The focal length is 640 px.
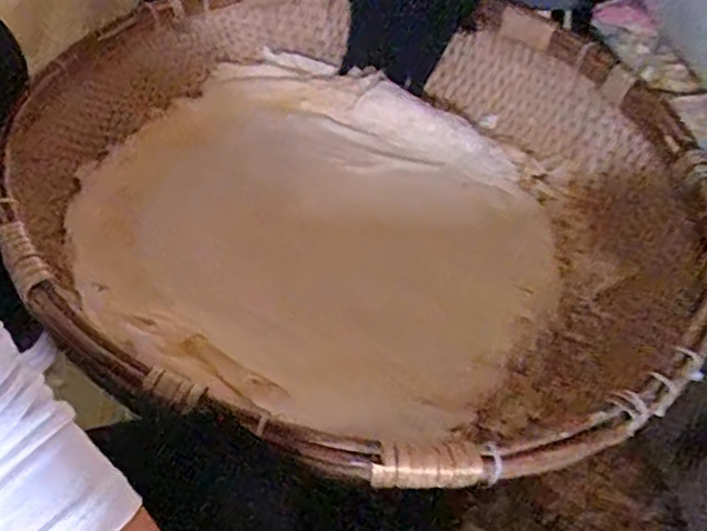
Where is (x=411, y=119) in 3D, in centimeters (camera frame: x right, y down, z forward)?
(8.0, -20.2, 88.7)

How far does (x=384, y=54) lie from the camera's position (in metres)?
1.06

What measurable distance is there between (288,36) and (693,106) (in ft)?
1.84

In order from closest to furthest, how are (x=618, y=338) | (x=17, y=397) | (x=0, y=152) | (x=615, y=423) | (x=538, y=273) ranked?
(x=17, y=397), (x=615, y=423), (x=0, y=152), (x=618, y=338), (x=538, y=273)

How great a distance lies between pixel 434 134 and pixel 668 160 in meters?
0.28

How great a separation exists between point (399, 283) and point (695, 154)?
0.35 meters

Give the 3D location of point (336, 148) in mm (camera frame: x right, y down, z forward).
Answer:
(-24, -163, 891)

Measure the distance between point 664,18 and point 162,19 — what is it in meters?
0.67

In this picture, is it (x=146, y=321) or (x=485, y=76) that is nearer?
(x=146, y=321)

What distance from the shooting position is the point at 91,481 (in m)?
0.25

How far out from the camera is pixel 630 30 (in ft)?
2.91

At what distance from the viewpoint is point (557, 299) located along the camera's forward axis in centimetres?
74.1

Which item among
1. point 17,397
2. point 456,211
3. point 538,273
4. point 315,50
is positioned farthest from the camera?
point 315,50

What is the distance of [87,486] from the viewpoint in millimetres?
248

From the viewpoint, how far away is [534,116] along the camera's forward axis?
950mm

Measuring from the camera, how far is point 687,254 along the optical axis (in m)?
0.69

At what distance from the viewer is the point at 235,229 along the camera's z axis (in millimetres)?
852

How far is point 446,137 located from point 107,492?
28.03 inches

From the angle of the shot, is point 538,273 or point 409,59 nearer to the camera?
point 538,273

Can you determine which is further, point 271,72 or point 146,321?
point 271,72

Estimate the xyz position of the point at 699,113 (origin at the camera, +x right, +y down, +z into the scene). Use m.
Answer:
(0.413, -0.182, 0.787)

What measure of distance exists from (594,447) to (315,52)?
723mm

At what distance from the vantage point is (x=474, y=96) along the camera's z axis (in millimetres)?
1030
